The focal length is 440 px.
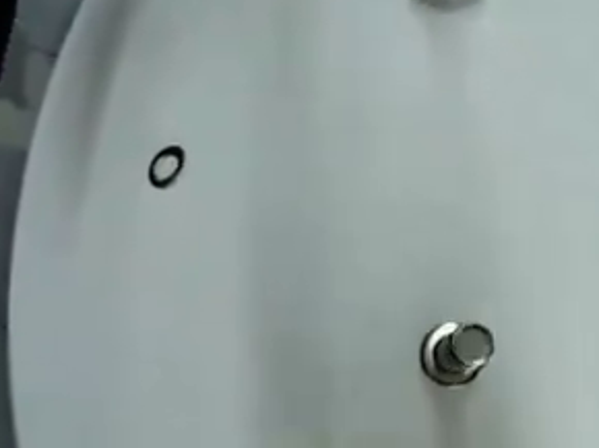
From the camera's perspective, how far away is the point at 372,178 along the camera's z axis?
0.16m

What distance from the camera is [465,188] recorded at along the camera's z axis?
0.15 meters

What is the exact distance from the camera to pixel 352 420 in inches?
5.23

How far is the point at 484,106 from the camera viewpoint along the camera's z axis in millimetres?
157

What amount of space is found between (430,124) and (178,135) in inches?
4.25

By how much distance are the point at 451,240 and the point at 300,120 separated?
0.08 metres

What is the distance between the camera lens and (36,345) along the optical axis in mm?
183

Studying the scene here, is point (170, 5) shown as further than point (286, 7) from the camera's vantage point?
Yes

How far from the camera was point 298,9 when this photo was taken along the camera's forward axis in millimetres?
200

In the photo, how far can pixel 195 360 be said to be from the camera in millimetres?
155

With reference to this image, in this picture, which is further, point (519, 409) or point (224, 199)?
point (224, 199)

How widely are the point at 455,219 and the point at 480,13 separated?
0.344 ft

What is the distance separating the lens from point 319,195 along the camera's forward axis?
162 mm

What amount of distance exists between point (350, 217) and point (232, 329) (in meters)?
0.06

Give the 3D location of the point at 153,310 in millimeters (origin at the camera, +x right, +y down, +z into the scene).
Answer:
(-59, 32, 167)

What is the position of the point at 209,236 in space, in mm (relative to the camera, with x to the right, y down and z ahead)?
(-35, 4, 169)

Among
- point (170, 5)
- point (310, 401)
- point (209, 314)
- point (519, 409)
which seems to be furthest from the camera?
point (170, 5)

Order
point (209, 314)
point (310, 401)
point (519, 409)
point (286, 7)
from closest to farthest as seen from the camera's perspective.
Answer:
point (519, 409), point (310, 401), point (209, 314), point (286, 7)

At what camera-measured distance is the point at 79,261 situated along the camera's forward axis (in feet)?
0.61

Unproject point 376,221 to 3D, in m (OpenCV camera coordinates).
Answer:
(0.027, -0.001, 0.152)

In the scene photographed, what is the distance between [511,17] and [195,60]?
149mm

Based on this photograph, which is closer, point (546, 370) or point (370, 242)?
point (546, 370)

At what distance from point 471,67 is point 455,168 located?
0.163ft
